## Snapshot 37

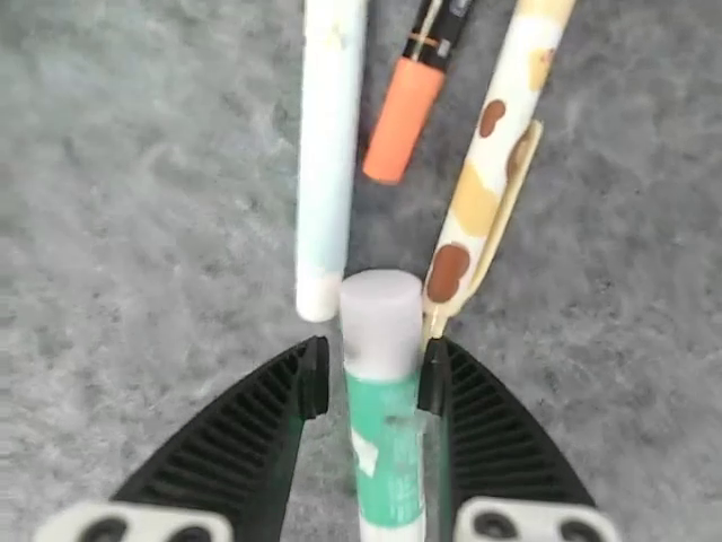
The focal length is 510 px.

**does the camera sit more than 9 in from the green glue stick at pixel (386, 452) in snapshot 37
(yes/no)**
no

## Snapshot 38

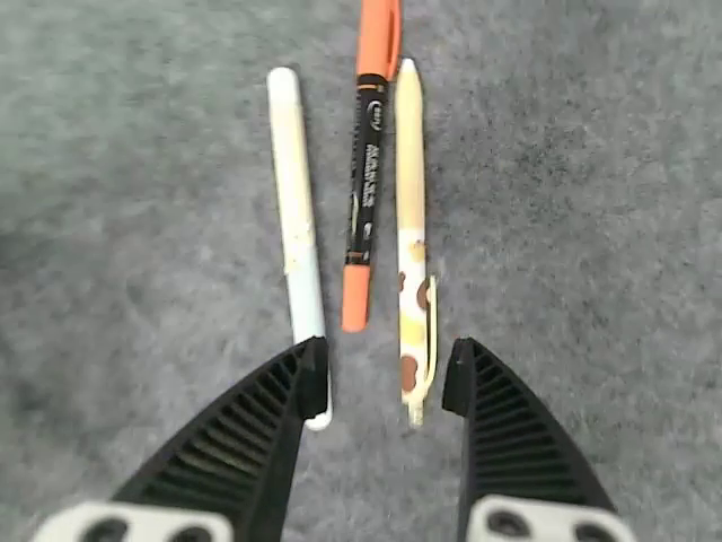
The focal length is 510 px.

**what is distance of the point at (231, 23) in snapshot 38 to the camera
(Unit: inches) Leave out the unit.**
8.9

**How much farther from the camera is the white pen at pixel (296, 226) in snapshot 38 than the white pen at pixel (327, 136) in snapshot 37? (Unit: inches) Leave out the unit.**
3.7

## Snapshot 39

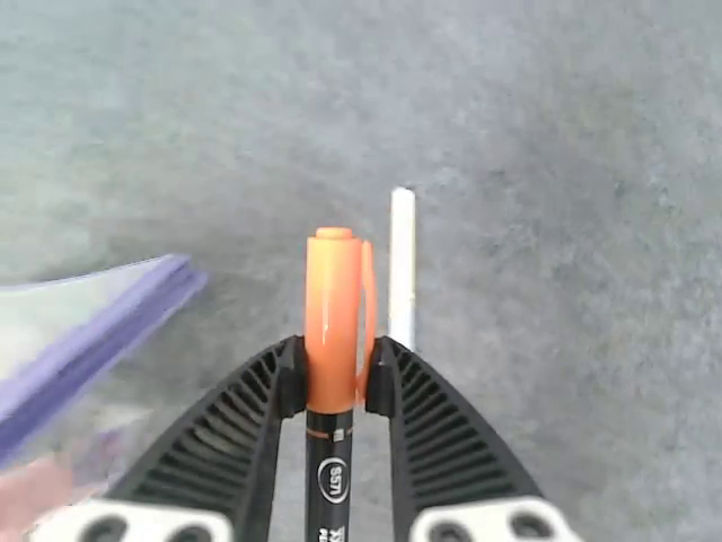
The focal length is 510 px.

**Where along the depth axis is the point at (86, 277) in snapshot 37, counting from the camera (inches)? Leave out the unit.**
5.4

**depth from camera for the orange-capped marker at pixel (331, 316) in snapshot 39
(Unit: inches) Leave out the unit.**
4.7

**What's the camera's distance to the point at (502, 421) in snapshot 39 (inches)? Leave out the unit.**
11.9

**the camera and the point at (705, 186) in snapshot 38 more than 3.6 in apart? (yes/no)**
yes

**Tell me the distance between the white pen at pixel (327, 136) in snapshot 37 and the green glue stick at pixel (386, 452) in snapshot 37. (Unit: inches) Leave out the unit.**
3.2

